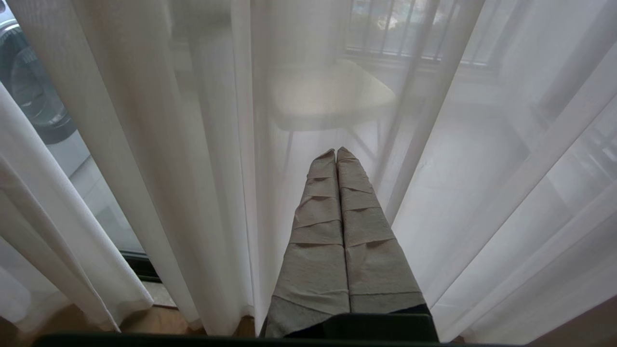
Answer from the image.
Query: checking depth order, the point at (253, 166) or the point at (322, 70) nearer the camera?
Result: the point at (322, 70)
Query: Tell me how far into the scene the point at (205, 101) sits, measured from the camera.
Result: about 0.471 meters
Query: As seen in the photo, which lies farther from the camera: the point at (116, 182) or the point at (154, 144)?
Result: the point at (116, 182)
